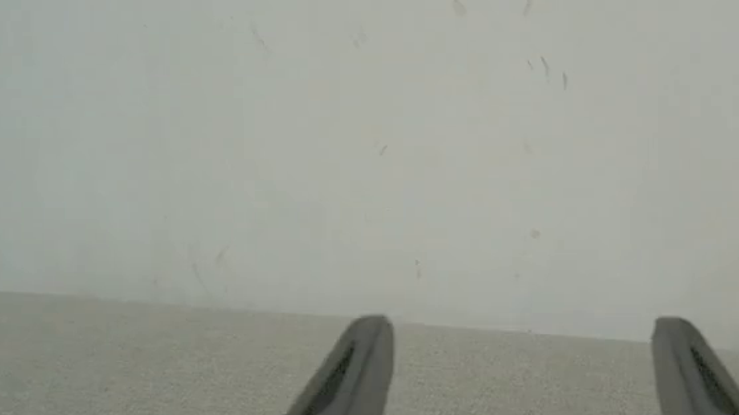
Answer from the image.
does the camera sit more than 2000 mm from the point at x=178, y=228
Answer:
no
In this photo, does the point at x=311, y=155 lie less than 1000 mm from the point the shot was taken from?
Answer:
yes
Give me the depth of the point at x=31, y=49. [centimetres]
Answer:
76.9 cm
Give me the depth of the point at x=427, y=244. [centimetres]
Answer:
67.5 cm
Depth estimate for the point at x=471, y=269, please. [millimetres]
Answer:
666 mm
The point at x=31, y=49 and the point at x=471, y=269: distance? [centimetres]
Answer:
50.4 cm
